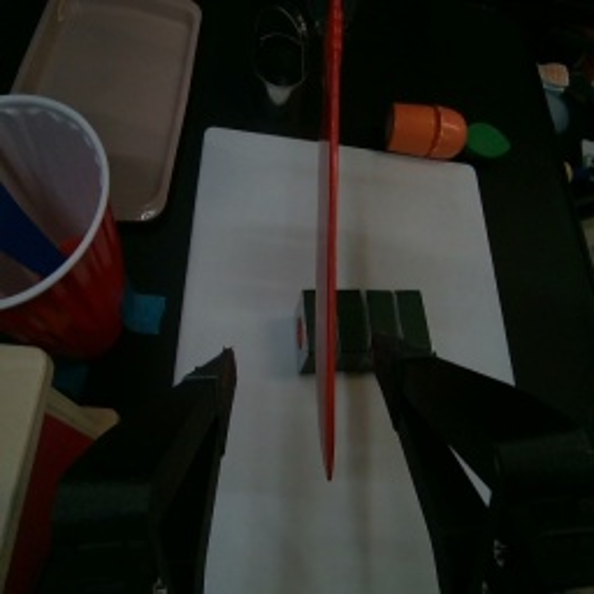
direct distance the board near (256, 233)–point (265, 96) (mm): 120
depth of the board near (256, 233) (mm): 331
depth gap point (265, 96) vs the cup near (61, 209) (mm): 112
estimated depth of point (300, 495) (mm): 263
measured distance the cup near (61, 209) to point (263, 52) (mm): 251
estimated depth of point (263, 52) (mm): 398
